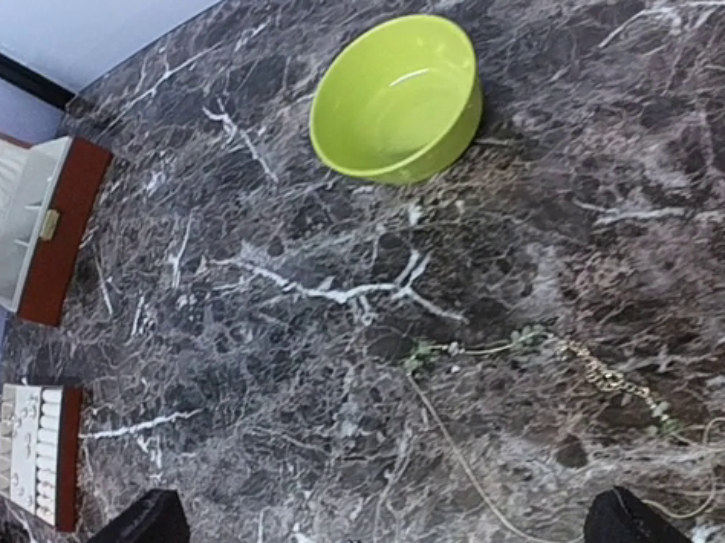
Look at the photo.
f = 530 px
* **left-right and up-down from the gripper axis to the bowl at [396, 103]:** right: 0.006 m, up: 0.034 m
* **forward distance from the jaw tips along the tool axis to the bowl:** 0.292 m
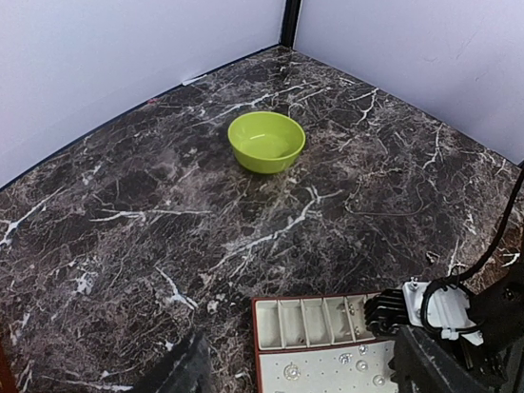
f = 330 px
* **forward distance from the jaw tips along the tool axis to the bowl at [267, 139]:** 0.435 m
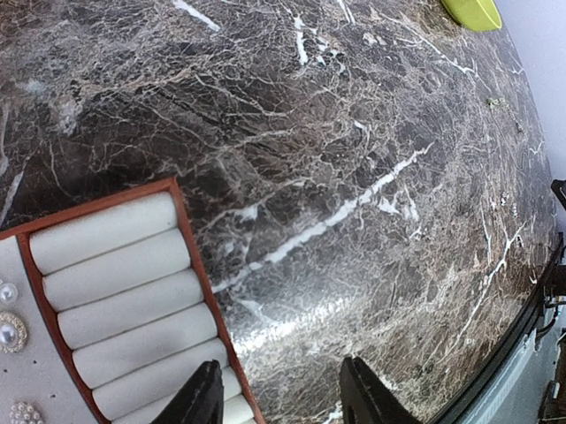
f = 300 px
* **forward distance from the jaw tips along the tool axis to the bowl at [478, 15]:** 0.269 m
